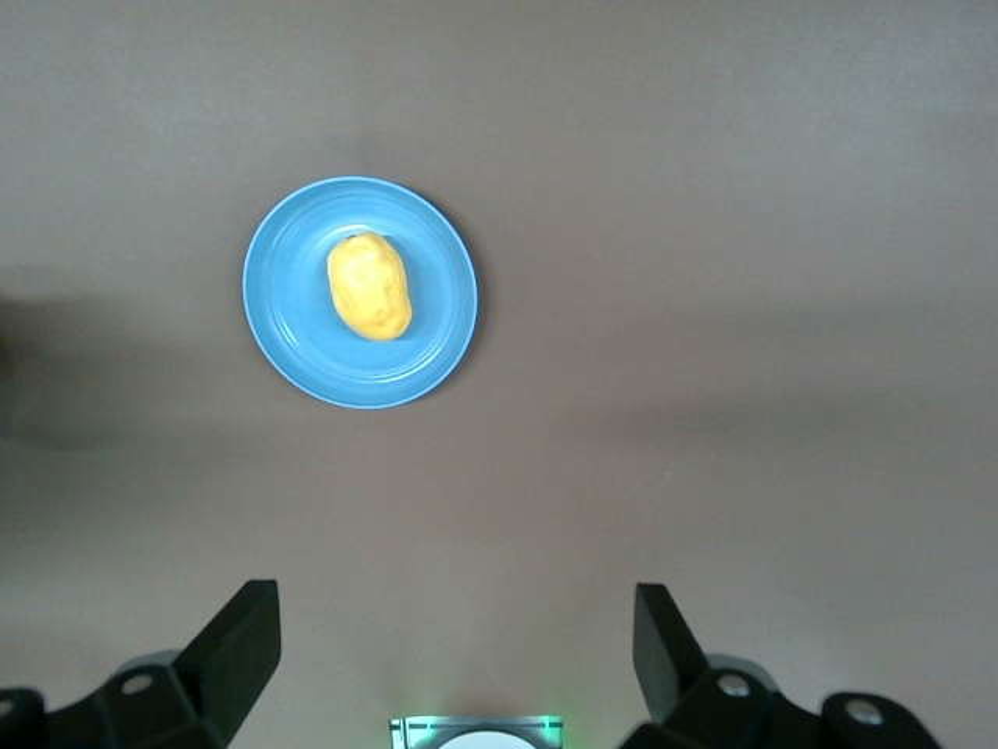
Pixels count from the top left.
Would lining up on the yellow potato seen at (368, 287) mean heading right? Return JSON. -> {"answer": false}
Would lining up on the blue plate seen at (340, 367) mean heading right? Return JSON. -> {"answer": false}
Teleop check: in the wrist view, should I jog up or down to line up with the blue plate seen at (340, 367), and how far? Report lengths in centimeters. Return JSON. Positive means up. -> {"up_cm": 2.4}
